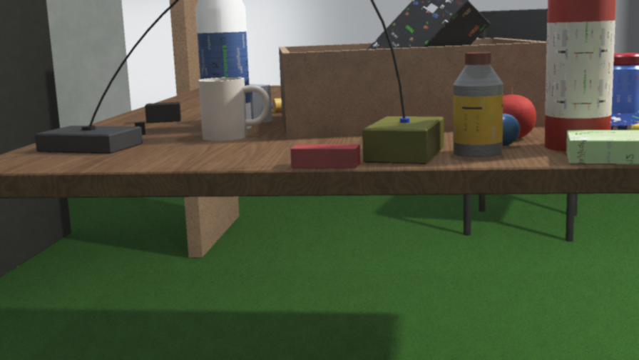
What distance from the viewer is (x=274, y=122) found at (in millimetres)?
1268

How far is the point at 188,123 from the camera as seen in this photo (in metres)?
1.301

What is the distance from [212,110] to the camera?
1.089 m

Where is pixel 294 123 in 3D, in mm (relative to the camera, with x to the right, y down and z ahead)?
(-35, -80, 1081)

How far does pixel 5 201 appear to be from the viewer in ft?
8.965

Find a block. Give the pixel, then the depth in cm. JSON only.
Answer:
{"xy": [325, 156], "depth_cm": 86.3}

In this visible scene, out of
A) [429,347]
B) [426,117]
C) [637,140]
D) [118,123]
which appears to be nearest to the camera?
[637,140]

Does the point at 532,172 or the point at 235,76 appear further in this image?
the point at 235,76

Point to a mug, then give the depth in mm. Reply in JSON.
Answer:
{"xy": [227, 108], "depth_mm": 1088}

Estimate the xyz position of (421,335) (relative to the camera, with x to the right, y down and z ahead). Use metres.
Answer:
(0.275, 0.420, 2.078)

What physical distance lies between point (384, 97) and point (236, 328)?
125.5cm

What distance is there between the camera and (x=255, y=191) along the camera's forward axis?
34.33 inches

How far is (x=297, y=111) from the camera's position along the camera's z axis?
3.537 ft

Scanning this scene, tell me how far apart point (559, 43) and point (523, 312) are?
57.26 inches

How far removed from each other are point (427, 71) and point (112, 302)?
1.647 meters

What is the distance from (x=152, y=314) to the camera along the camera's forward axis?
2301mm

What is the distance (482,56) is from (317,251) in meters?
2.031

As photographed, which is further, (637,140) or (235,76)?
(235,76)

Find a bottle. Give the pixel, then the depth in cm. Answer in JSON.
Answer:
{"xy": [478, 108], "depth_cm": 88.4}

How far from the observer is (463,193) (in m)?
0.843
